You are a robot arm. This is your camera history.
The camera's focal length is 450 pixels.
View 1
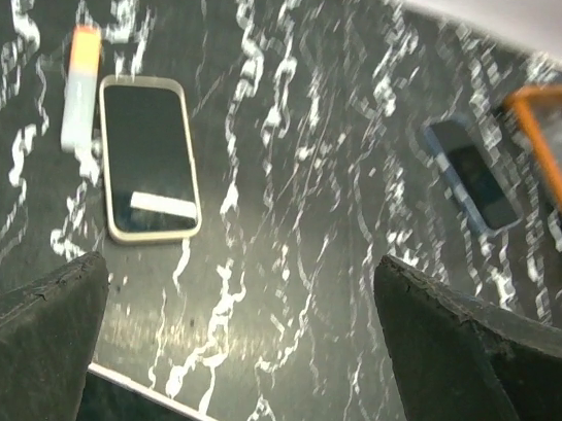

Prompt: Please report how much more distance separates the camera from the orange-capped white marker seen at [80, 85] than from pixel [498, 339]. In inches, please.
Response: That's about 11.2 inches.

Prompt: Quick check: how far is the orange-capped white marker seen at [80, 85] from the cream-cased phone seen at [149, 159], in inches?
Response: Best guess: 3.4 inches.

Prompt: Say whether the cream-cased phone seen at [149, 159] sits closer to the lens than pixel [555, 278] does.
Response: yes

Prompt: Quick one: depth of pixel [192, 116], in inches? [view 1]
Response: It's about 16.5 inches away.

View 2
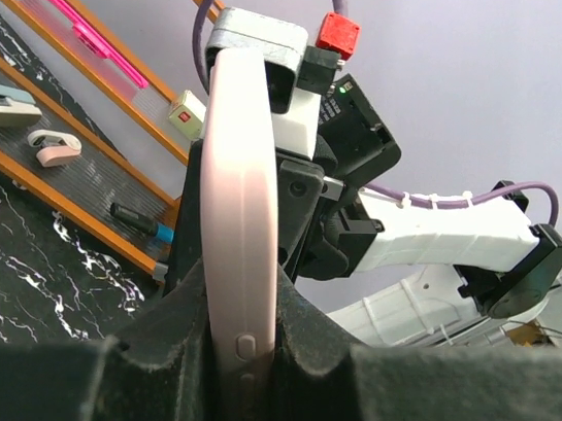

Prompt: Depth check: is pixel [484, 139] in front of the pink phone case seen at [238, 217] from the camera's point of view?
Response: no

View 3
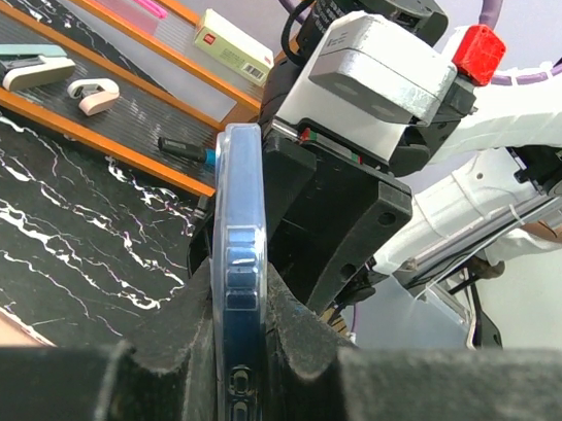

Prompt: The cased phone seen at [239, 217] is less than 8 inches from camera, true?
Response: yes

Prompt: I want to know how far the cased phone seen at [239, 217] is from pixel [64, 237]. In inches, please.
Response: Around 16.6 inches, point to point.

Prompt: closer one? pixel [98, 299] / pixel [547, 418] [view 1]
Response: Pixel [547, 418].

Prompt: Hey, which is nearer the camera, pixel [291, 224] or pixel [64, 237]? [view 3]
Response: Pixel [291, 224] is nearer the lens.

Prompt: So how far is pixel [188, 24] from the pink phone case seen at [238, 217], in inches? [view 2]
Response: approx 28.0 inches

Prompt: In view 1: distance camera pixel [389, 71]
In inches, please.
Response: The camera is 22.2 inches from pixel [389, 71].

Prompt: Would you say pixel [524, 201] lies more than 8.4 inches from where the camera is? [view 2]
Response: yes

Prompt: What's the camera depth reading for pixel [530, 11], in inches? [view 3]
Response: Estimated at 25.9 inches.

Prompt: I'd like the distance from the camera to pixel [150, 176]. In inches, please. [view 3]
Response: Approximately 23.7 inches.

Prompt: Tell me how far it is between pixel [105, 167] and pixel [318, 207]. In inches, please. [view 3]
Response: Approximately 16.5 inches.

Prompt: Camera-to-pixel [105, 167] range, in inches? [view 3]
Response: Its depth is about 21.9 inches.

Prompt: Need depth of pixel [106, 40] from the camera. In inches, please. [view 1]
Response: It's 16.2 inches away.

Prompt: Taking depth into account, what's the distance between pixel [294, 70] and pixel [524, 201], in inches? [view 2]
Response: Approximately 14.5 inches.

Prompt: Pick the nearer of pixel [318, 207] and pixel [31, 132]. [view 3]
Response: pixel [318, 207]

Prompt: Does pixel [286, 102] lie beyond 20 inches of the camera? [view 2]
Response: no

